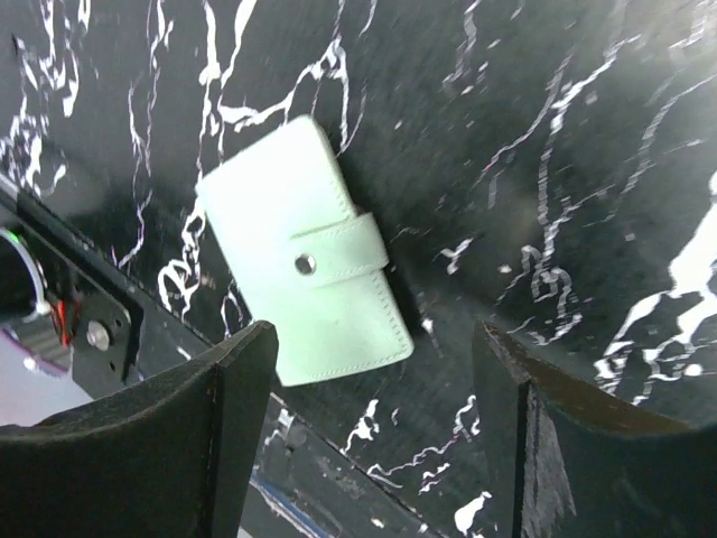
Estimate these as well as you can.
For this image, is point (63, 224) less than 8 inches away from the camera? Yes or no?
No
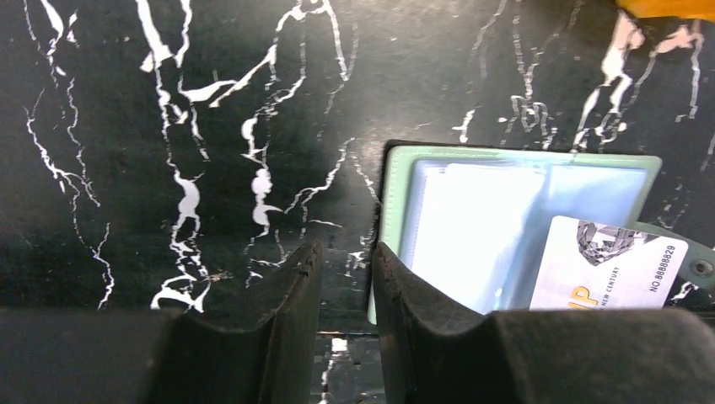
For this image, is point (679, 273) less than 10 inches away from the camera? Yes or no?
Yes
